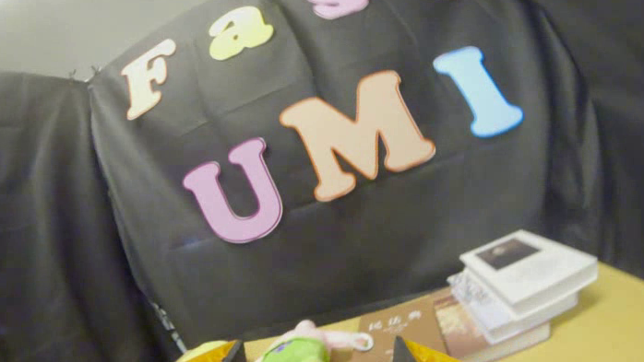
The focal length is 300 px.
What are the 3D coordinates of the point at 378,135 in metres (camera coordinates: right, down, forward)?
(0.158, -0.149, 0.837)

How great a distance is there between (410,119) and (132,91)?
106.8 cm

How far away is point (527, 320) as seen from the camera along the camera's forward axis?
13.23 inches

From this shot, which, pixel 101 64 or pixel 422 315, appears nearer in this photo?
pixel 422 315

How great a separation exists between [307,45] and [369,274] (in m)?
0.840

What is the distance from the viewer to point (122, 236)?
0.938m

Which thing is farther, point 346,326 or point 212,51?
point 212,51

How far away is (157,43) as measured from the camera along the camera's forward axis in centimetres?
101.5

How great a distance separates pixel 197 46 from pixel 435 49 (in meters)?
0.813

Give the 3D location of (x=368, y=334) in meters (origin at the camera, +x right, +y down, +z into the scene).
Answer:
(0.092, 0.338, 0.509)

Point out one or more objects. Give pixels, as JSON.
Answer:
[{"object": "tabletop", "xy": [612, 355]}]

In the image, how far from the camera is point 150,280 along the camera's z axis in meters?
0.920

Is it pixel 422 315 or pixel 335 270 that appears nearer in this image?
pixel 422 315

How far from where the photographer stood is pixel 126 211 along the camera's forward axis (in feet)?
3.138

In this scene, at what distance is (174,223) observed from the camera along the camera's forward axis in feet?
3.126

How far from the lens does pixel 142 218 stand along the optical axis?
96.8 centimetres

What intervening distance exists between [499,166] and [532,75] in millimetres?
374

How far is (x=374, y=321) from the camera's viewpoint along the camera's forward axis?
1.923 ft
